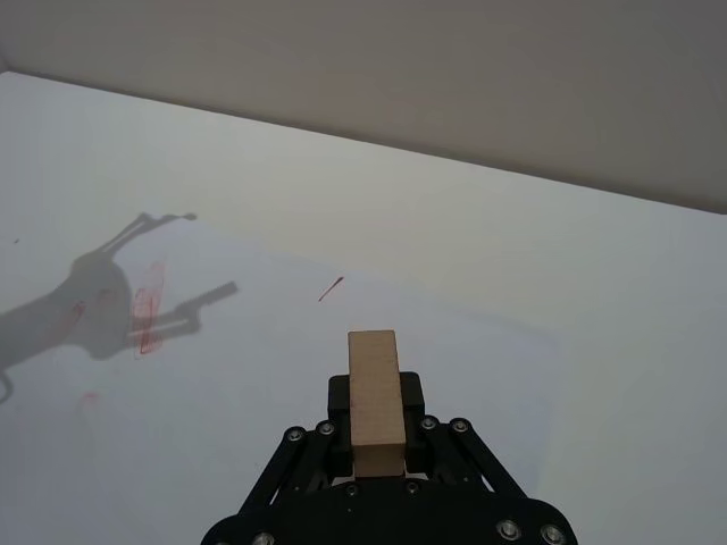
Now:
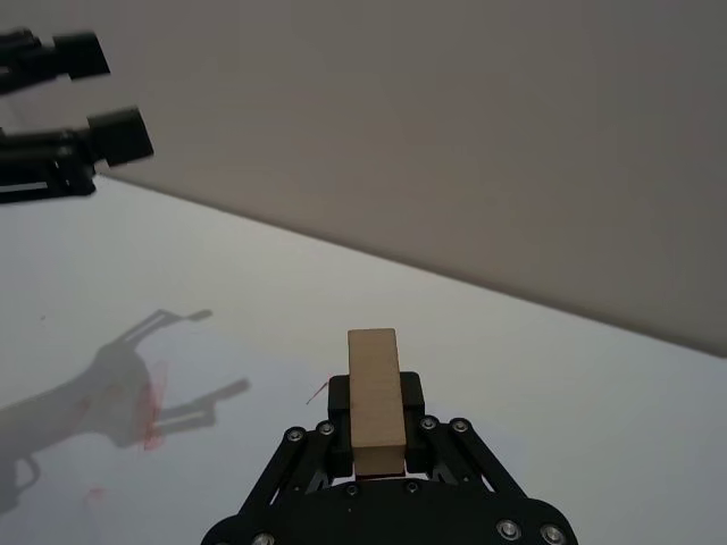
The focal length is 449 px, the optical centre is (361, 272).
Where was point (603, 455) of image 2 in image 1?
[652, 345]
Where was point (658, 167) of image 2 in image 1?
out of view
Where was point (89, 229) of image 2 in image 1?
[62, 139]
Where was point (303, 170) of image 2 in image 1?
[289, 46]
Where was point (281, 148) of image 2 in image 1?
[261, 19]
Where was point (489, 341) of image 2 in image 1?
[513, 226]
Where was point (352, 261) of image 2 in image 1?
[353, 151]
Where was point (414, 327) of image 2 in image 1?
[424, 216]
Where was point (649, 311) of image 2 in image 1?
[711, 179]
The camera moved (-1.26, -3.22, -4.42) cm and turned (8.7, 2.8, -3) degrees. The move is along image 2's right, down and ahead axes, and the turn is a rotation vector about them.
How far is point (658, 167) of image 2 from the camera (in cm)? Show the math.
Match in image 1: out of view, so can't triangulate
Depth ≈ 26.8 cm
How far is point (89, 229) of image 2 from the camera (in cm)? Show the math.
Match in image 1: (62, 139)
Lens distortion: small
With the camera's turn undone = (62, 139) rotated by (-8.7, -2.8, 3) degrees = (46, 192)
Parallax in x = 46 - 89 = -43 px
Pixels from centre = 46 - 361 = -315 px
Depth = (focal length · move right - pixels from centre · move ahead) / parallax = (449 · (-1.26) - (-315) · (-4.42)) / (-43) = (-565.74 - 1392.3) / (-43) = -1958.04 / (-43) = 45.5 cm
